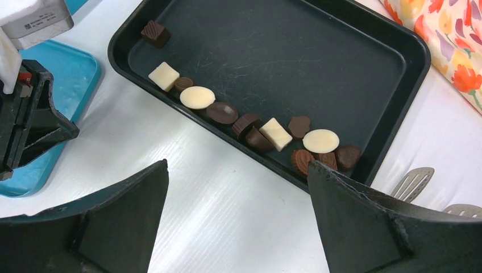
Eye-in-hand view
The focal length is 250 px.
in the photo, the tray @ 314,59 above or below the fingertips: Above.
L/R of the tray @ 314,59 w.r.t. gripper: Right.
